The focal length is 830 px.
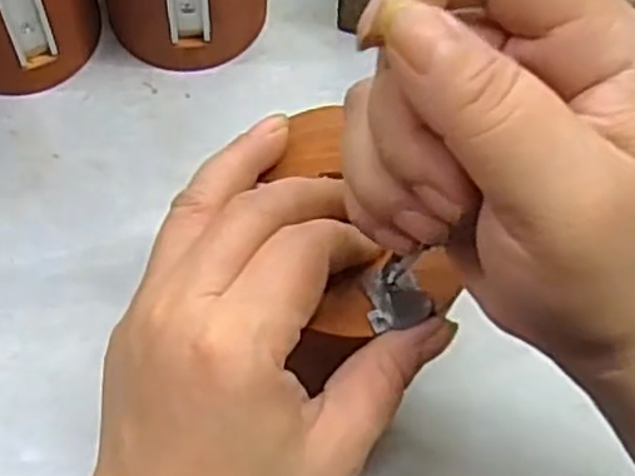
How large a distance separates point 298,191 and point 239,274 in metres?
0.034

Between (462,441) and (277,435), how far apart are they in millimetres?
143

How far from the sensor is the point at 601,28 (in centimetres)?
17.5

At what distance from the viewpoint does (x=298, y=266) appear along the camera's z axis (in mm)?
221

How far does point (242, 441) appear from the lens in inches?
8.20

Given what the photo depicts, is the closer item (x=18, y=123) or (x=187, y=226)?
(x=187, y=226)

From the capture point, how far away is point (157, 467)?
0.686 feet

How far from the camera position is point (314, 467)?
0.221m

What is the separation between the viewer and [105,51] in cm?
39.9

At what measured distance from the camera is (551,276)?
0.174 metres

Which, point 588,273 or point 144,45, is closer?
point 588,273

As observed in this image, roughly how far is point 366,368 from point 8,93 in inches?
9.47

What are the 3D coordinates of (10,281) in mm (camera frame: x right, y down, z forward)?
(-132, 19, 343)

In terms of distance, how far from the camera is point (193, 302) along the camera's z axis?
215 millimetres

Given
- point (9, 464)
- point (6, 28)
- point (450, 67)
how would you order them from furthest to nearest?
point (6, 28), point (9, 464), point (450, 67)

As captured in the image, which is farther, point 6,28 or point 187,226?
point 6,28

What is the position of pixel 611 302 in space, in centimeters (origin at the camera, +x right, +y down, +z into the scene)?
(6.0, 1.3, 17.8)

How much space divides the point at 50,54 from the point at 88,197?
7.0cm

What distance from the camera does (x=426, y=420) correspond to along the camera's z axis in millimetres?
338

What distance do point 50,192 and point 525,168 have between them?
0.256 meters

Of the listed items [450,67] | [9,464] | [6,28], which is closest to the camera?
[450,67]

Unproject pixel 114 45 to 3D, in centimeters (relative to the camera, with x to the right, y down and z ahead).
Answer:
(-10.1, -9.6, 40.1)

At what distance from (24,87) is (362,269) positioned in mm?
213
